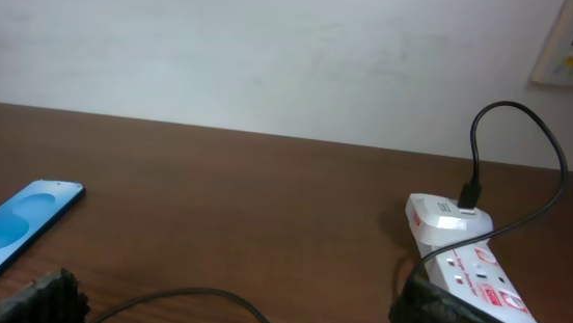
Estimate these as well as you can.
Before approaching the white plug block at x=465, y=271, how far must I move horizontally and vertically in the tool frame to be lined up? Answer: 206 mm right, 145 mm down.
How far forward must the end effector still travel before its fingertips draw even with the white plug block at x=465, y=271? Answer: 171 mm.
